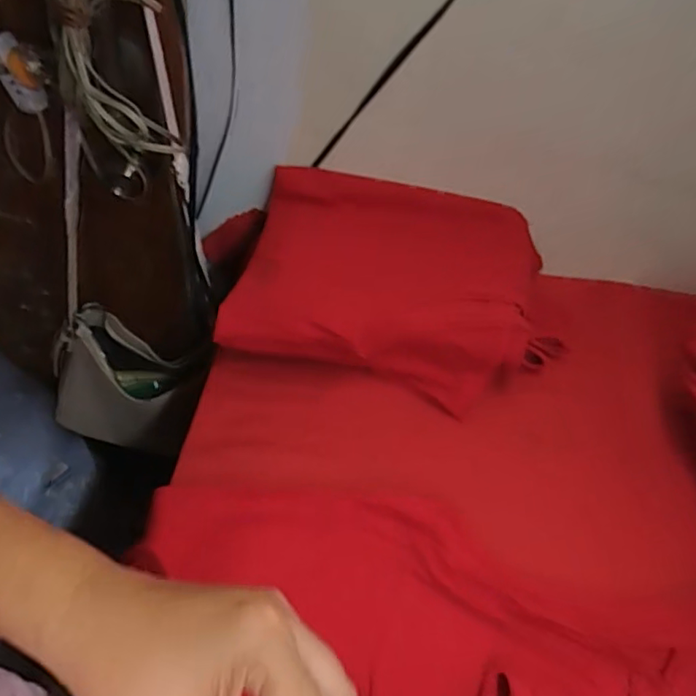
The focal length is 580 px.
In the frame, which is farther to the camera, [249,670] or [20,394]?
[20,394]

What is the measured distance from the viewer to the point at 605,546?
0.557 m

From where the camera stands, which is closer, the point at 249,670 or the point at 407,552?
the point at 249,670

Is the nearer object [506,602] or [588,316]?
[506,602]

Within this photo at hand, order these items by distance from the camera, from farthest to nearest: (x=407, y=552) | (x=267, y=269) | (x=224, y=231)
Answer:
(x=224, y=231) > (x=267, y=269) > (x=407, y=552)

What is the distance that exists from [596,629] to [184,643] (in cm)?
40.7

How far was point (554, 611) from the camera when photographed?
1.685ft

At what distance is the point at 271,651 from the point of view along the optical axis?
240mm

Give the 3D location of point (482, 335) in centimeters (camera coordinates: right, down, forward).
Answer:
(15.5, -1.4, 66.7)

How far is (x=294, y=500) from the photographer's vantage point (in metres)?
0.554

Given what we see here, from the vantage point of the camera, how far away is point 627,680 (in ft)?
1.576

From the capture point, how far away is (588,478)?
0.607 metres

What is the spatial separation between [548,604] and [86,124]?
2.066 feet

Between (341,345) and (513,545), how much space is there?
0.881 feet

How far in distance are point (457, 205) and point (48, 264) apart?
0.580 metres

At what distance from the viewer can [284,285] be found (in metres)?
0.662

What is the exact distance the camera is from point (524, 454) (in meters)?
0.619

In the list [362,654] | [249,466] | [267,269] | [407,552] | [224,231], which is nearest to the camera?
[362,654]

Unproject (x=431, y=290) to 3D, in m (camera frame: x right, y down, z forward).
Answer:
(0.096, -0.067, 0.670)

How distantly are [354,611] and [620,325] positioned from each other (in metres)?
0.535

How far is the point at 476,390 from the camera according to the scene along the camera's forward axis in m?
0.664

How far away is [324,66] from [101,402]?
0.552 meters

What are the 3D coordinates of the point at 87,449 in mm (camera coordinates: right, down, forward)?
(-425, 166, 949)
